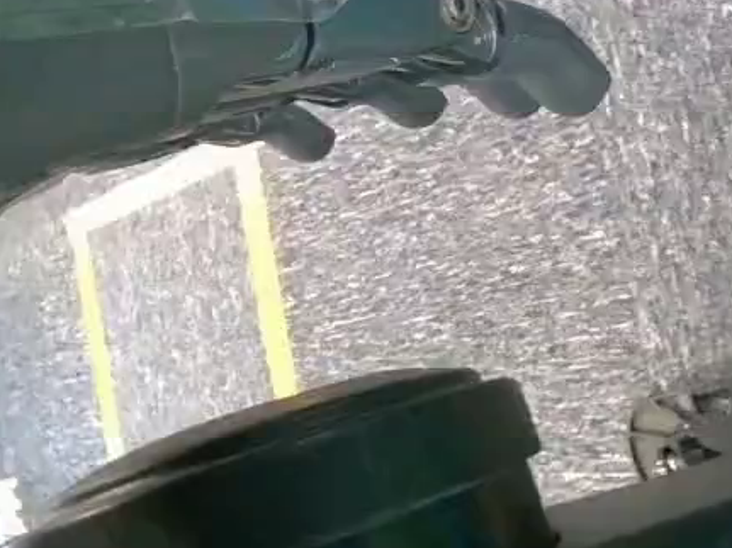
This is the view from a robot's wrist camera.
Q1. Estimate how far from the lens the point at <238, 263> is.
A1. Along the camera's viewing axis, the point at <238, 263> is 831 mm out.

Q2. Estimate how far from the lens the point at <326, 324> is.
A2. Along the camera's viewing axis, the point at <326, 324> is 745 mm out.

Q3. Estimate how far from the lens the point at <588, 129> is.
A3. Along the camera's viewing axis, the point at <588, 129> is 540 mm out.

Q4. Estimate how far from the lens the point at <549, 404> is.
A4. Along the camera's viewing axis, the point at <549, 404> is 573 mm out.

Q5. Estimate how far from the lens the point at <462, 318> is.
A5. Along the camera's viewing axis, the point at <462, 318> is 629 mm out.

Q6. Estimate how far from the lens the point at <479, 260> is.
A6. Along the camera's viewing axis, the point at <479, 260> is 613 mm out.

